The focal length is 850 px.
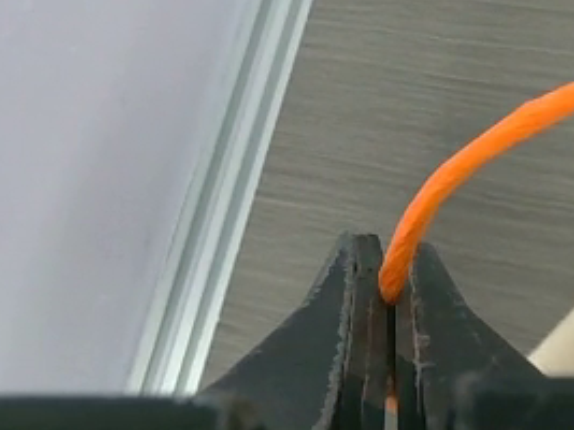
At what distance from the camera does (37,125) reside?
46.3 cm

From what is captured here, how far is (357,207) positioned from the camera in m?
0.515

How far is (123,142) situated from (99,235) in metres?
0.057

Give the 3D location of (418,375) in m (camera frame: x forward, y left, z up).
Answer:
(0.087, -0.014, -0.016)

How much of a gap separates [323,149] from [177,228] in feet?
0.387

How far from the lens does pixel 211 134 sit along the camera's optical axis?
59.6cm

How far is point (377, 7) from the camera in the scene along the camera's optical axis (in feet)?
1.781

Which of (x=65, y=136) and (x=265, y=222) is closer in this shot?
(x=65, y=136)

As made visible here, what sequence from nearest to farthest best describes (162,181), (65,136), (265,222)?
(65,136) < (265,222) < (162,181)

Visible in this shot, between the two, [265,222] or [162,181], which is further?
[162,181]

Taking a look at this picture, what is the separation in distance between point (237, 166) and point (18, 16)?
0.586 feet

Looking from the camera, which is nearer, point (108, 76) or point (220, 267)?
point (108, 76)

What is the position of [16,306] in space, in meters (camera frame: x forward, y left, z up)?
(0.480, 0.143, -0.048)

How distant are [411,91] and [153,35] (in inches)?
6.43

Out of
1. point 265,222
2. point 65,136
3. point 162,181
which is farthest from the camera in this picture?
point 162,181

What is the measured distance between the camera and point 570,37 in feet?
1.604

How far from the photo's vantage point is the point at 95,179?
51.5cm

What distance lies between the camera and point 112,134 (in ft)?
1.706

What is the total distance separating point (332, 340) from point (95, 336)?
0.469 meters

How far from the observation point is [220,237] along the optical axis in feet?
1.821

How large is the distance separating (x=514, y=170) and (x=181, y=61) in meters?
0.230

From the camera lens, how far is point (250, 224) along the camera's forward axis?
21.20 inches

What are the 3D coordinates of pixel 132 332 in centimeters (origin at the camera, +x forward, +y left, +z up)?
(57.7, 9.9, -7.5)
